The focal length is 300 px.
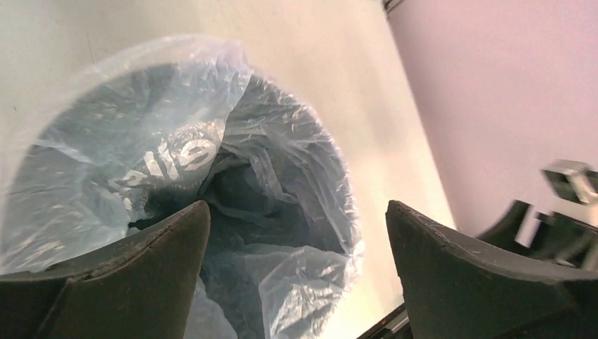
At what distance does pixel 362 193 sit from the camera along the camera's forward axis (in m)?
0.639

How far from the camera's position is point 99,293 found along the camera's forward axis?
0.067m

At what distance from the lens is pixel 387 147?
70.1 centimetres

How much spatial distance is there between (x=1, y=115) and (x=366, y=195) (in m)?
0.588

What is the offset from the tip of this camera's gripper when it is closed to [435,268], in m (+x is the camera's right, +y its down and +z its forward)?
(0.044, 0.013, -0.055)

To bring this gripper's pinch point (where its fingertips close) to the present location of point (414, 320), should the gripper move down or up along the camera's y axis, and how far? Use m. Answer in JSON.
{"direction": "down", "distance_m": 0.039}

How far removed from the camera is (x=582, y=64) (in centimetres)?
56.1

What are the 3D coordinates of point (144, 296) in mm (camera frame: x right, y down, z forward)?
(-45, 36, 87)

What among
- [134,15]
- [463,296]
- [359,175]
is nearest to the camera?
[463,296]

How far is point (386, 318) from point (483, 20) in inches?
26.84

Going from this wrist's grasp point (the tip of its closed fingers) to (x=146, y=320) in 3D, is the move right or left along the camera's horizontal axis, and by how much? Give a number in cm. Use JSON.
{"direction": "left", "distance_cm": 4.3}

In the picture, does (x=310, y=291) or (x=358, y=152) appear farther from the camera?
(x=358, y=152)

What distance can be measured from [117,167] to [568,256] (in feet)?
1.376

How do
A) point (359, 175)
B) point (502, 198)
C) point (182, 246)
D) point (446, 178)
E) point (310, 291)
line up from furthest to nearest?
point (446, 178), point (502, 198), point (359, 175), point (310, 291), point (182, 246)

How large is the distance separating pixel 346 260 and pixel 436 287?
16.5 cm

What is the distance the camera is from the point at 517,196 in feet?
2.344

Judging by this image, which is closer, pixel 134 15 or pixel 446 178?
pixel 134 15

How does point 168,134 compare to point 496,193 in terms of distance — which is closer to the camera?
point 168,134

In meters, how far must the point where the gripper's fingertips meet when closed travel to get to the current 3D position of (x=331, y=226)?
0.127

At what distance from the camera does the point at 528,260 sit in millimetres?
79

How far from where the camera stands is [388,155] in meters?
0.698

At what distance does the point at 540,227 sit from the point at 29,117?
64.2cm

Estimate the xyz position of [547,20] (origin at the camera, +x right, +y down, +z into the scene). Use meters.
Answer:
(0.481, -0.292, 0.584)

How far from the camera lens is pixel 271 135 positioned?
0.286 m

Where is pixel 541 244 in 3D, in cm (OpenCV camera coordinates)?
(26.2, 8.0, 32.6)

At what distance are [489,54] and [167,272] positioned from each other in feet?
2.642

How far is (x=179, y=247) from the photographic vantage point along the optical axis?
11.1 cm
